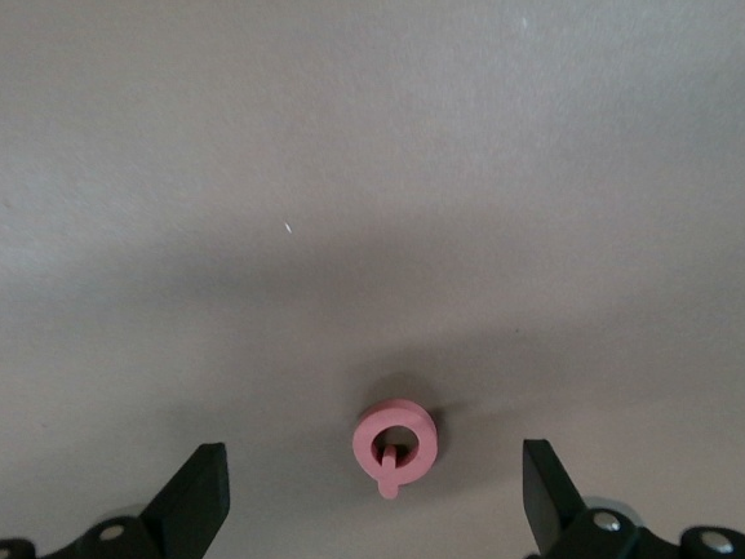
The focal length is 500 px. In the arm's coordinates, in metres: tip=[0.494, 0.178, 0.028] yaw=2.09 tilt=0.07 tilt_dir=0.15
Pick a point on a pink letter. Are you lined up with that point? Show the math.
Pink letter: pixel (395, 442)
Where the gripper would land: (380, 412)
Gap right in the image ~ 0.005 m
Gap up in the image ~ -0.017 m
Image right, in the arm's axes = (cos(yaw), sin(yaw)) = (cos(2.09), sin(2.09)) = (-0.496, 0.868)
Image up, in the arm's axes = (-sin(yaw), cos(yaw)) = (-0.868, -0.496)
Move = gap right * image right + gap up * image up = 0.005 * (-0.496, 0.868) + (-0.017) * (-0.868, -0.496) = (0.012, 0.013) m
Target = tip + move = (0.494, 0.178) + (0.012, 0.013) = (0.506, 0.191) m
Distance to move = sqrt(0.012**2 + 0.013**2) = 0.018 m
Lined up (within 0.02 m)? 0.018 < 0.02, so yes
